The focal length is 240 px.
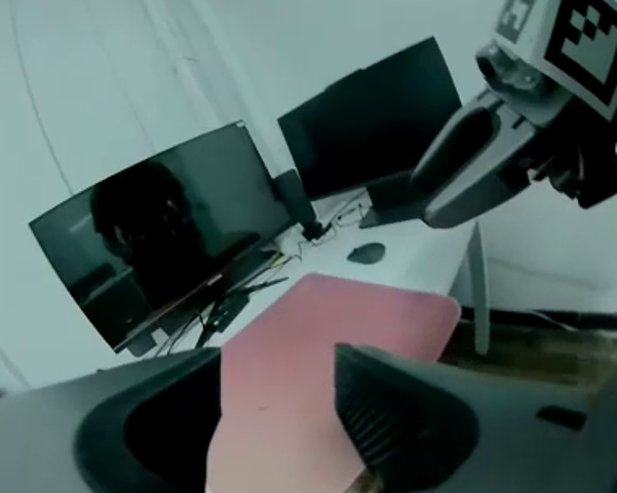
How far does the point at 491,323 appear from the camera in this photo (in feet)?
3.304

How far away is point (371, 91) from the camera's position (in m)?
0.582

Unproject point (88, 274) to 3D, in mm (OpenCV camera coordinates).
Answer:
(-474, 69, 409)

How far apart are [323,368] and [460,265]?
33.2 centimetres

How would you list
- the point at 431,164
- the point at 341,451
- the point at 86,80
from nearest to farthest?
the point at 431,164, the point at 341,451, the point at 86,80

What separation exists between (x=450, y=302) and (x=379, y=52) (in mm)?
824

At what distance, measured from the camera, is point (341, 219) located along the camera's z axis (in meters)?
0.918

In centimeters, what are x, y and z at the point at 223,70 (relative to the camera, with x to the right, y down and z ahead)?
(-33.3, -72.2, 81.8)

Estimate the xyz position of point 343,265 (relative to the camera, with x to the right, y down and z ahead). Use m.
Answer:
(0.090, 0.048, 0.627)

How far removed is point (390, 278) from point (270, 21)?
44.95 inches

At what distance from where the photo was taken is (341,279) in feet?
1.866

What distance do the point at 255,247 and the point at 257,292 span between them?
0.132 metres

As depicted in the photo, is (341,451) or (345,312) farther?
(345,312)

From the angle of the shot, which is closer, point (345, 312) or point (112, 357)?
point (345, 312)

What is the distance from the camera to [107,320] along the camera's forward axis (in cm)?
43.5

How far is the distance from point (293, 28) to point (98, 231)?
103.8cm

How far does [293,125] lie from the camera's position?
753 mm

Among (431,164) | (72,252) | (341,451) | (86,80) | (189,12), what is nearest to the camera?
(431,164)

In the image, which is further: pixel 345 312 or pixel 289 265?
pixel 289 265

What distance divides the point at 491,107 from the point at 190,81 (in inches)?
34.68

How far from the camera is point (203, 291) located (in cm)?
67.9

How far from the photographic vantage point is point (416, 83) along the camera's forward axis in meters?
0.517

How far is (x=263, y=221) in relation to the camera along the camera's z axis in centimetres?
70.3
